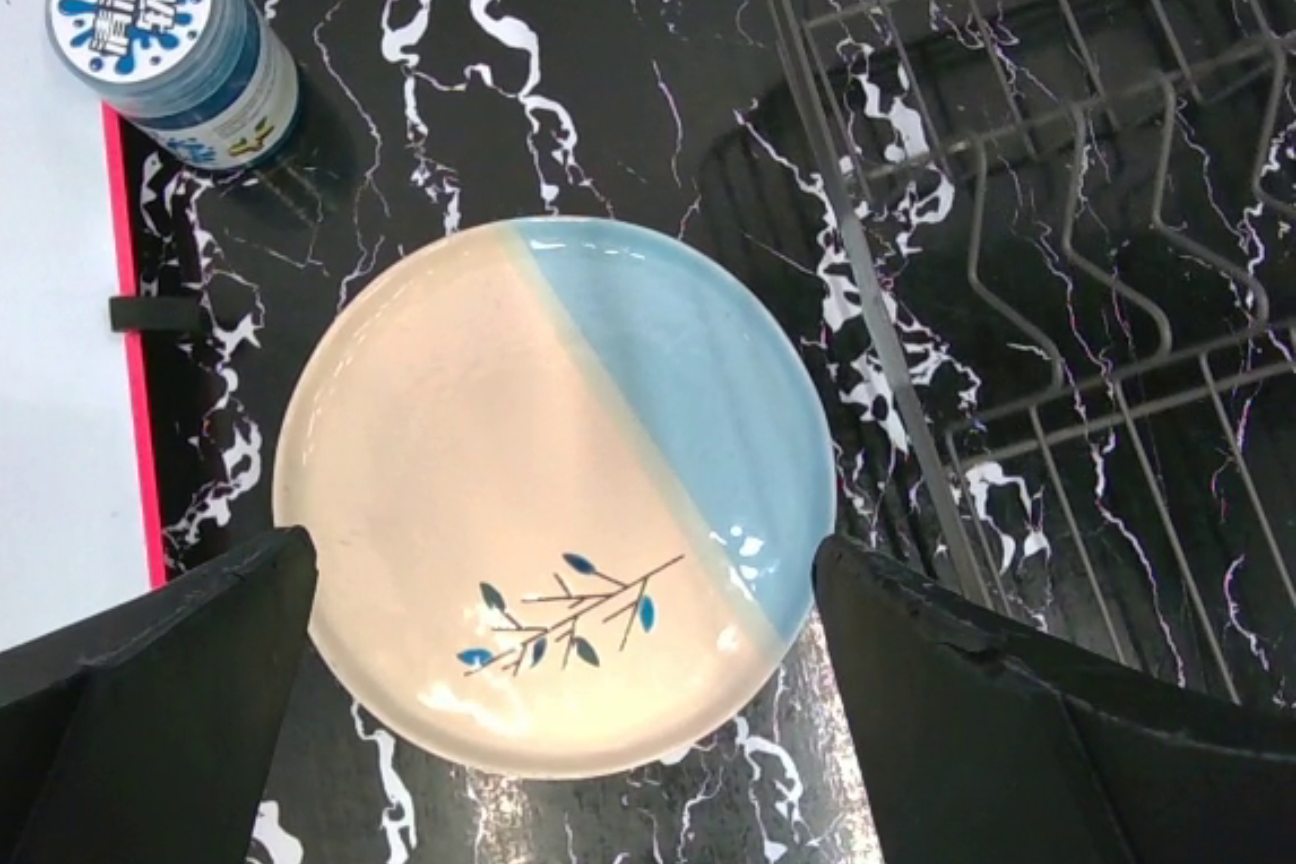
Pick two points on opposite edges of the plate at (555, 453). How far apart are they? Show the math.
Physical size: about 20.7 cm
Opposite edges: (478, 229), (639, 762)
Size in pixels = sqrt((639 - 478)^2 + (762 - 229)^2) = 557 px
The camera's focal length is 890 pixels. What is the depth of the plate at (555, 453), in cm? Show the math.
Depth = focal length * physical size / size in pixels = 890 * 20.7 / 557 = 33.1 cm
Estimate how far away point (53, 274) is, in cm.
32.3
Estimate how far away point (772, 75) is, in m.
0.35
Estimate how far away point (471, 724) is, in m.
0.33
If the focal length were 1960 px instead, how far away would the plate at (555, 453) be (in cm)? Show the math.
Depth = focal length * physical size / size in pixels = 1960 * 20.7 / 557 = 72.8 cm
